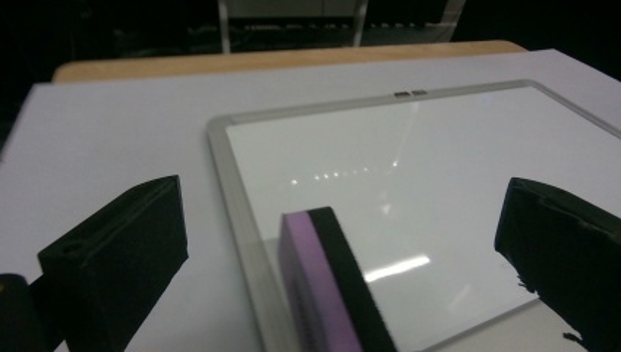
Prompt: is point <368, 169> more distant from the lens than point <271, 35>
True or false?
Response: False

Prompt: Based on this photo, what's the distance between point <314, 301> and point <380, 141>, in cm? A rough figure will do. Reply in plain English.
Response: A straight line from point <314, 301> to point <380, 141> would be 20 centimetres long.

Prompt: Is it the case that point <539, 15> is closer to the camera than point <397, 289>? True or false?
Response: False

Prompt: So how far away from us is point <530, 112> in this picture, in cm? A rough figure will do. Reply in plain English.
Response: From where the picture was taken, point <530, 112> is about 39 centimetres away.

Prompt: Check: point <314, 301> nearer than 30 centimetres to camera? True or false?
Response: True

Prompt: what depth is point <380, 141> at
[cm] A rough figure will do. Reply in plain English.
Response: The distance between the lens and point <380, 141> is 31 centimetres.

Prompt: how far between point <368, 169> and point <397, 289>
[cm] A rough figure will do. Reply in plain English.
Response: Taking depth into account, point <368, 169> and point <397, 289> are 11 centimetres apart.

